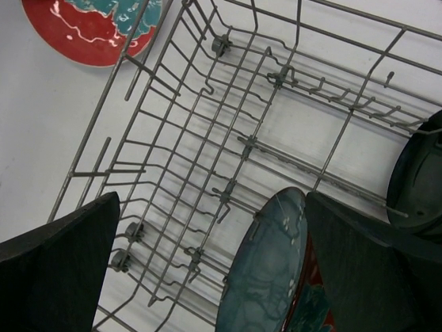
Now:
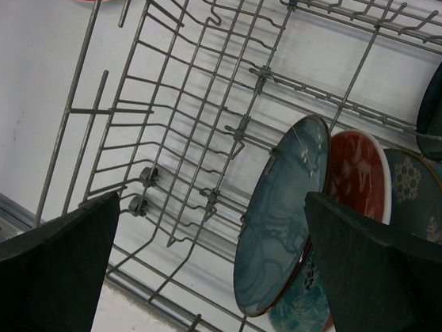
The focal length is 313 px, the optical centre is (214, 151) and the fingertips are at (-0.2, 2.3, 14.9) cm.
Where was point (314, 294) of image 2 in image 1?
out of view
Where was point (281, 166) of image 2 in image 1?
[264, 231]
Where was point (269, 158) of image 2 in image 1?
[253, 221]
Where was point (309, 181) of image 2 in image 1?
[290, 249]
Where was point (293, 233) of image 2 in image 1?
[275, 297]
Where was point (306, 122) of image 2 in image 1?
[289, 191]
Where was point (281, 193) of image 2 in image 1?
[264, 256]
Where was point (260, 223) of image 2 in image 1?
[242, 285]
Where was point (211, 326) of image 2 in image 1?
out of view
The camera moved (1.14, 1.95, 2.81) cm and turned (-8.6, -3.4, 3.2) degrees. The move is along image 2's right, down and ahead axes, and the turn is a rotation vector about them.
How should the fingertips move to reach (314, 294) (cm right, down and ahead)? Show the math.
Match in image 1: out of view, so can't triangulate
Depth ≈ 29.0 cm
Right of the camera ≈ 9.3 cm
Down from the camera ≈ 13.4 cm
From the fingertips = (right, down, depth) − fingertips = (9.3, 13.4, 29.0) − (-0.2, 2.3, 14.9) = (9.5, 11.1, 14.1) cm
Between the fingers? no
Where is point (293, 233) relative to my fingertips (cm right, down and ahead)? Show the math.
Match in image 1: (275, 297)
Lens distortion: too large to triangulate
Depth ≈ 25.5 cm
Right of the camera = (x − centre x) × depth / focal length = (293 − 214) × 25.5 / 313 = 6.4 cm
Down from the camera = (y − centre y) × depth / focal length = (233 − 151) × 25.5 / 313 = 6.7 cm
From the fingertips = (right, down, depth) − fingertips = (6.4, 6.7, 25.5) − (-0.2, 2.3, 14.9) = (6.6, 4.4, 10.6) cm
Between the fingers? no
